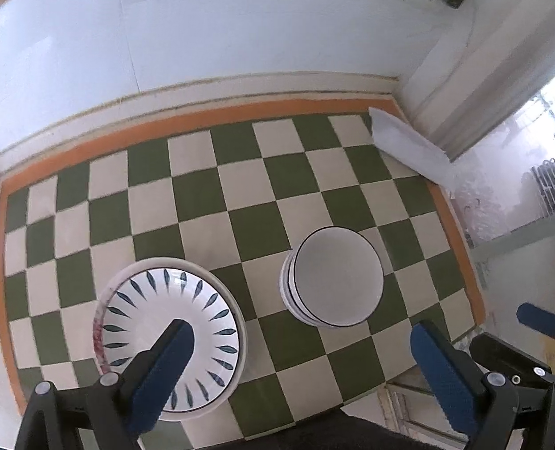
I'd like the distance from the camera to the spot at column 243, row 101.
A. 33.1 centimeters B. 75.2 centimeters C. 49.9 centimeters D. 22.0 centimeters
C

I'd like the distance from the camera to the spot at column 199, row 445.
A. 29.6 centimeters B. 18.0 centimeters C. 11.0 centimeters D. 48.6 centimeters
A

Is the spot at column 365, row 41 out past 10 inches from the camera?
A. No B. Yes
B

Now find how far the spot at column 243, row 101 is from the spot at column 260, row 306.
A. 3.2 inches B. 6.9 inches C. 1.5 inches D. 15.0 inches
D

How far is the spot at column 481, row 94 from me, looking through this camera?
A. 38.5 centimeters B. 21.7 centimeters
A

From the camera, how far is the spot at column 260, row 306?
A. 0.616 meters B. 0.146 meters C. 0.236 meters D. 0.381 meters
D

